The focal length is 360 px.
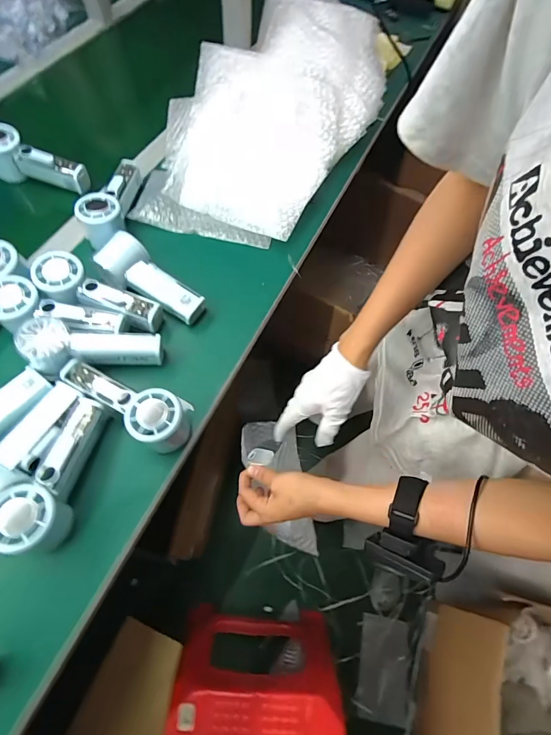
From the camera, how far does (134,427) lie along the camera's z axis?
14.71 inches

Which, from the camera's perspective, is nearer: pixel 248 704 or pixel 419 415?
pixel 419 415

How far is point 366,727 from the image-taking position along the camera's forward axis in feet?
2.81

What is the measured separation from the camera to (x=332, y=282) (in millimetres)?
1217

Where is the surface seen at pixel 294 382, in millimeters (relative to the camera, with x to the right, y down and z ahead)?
(58, 46, 1126)

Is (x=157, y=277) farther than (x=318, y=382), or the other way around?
(x=157, y=277)

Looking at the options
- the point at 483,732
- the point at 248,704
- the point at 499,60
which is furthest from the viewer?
the point at 483,732

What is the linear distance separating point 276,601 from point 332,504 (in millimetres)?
772

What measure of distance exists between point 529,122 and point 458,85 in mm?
64

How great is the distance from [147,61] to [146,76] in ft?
0.17

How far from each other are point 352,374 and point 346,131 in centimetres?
44.6

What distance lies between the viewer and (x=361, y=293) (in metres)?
1.24

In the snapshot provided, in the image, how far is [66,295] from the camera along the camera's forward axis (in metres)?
0.44

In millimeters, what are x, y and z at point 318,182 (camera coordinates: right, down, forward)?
(64, -279, 549)

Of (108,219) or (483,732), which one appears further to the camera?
(483,732)

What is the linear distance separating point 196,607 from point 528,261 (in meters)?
1.06

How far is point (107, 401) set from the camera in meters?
0.40

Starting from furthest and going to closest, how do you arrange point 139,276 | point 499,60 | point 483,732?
point 483,732, point 139,276, point 499,60

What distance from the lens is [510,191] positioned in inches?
8.66

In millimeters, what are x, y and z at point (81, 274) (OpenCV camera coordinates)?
(-238, -115, 448)

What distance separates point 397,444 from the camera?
47.5 centimetres

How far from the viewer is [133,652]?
99.2 cm

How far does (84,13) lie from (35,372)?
86.4 cm
